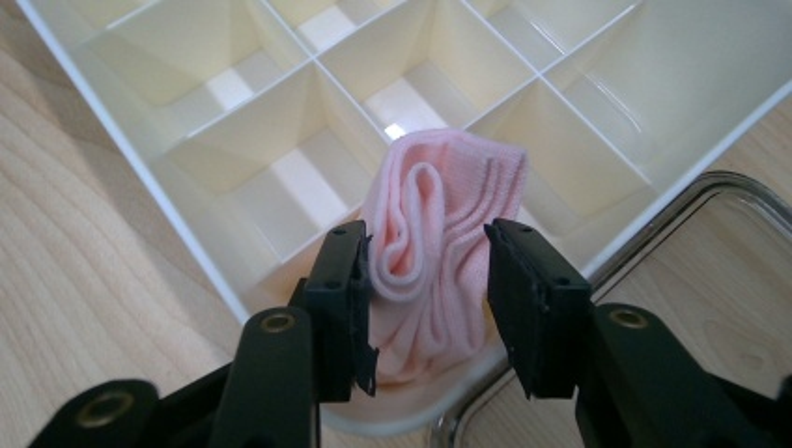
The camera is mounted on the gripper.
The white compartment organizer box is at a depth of sixteen centimetres.
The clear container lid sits eighteen centimetres from the camera.
